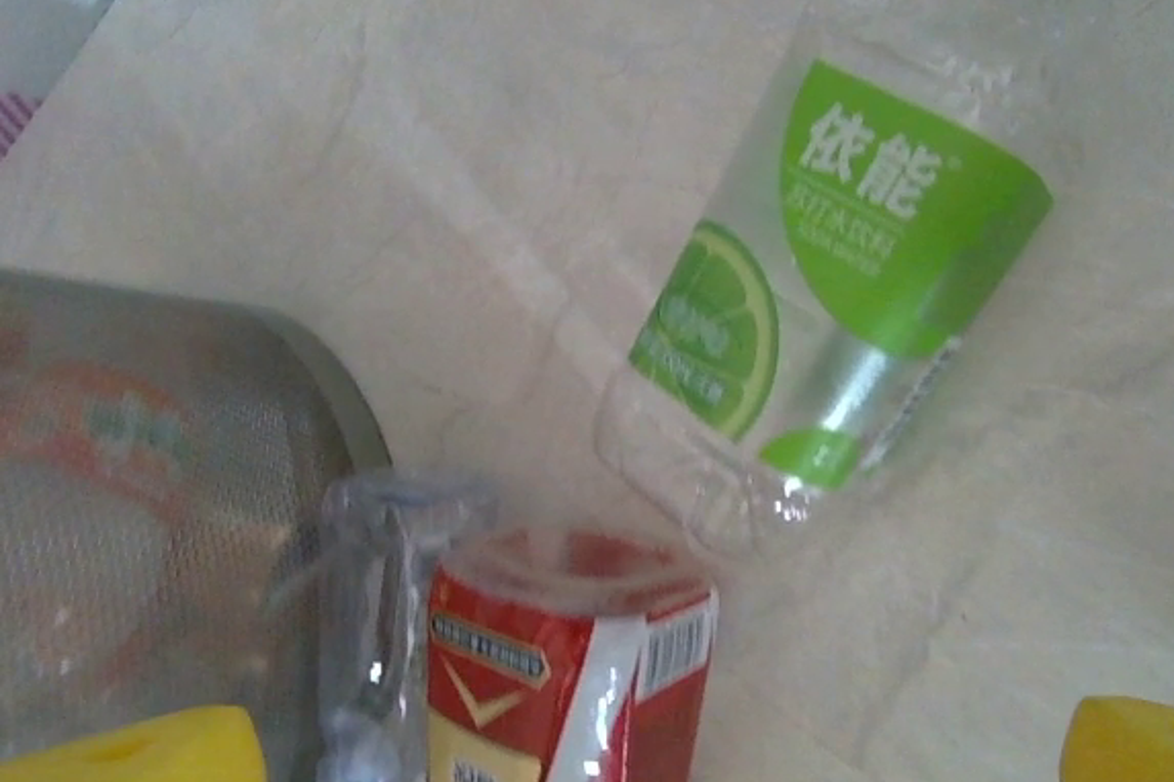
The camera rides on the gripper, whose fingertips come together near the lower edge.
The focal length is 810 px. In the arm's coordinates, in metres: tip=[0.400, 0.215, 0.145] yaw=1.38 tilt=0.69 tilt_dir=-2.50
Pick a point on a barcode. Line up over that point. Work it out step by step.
Barcode: at (677, 652)
Going straight down, the gripper lands at: (922, 571)
Gap right in the image: about -0.052 m
Gap up in the image: about -0.019 m
Image right, in the arm's axes = (cos(yaw), sin(yaw)) = (cos(1.38), sin(1.38)) = (0.190, 0.982)
Image up, in the arm's axes = (-sin(yaw), cos(yaw)) = (-0.982, 0.190)
Move = gap right * image right + gap up * image up = -0.052 * (0.190, 0.982) + (-0.019) * (-0.982, 0.190) = (0.009, -0.055) m
New position = tip + move = (0.400, 0.215) + (0.009, -0.055) = (0.409, 0.160) m
Length of the move = sqrt(0.009^2 + (-0.055)^2) = 0.056 m
Lined up before the move (within 0.02 m)? 0.056 >= 0.02, so no
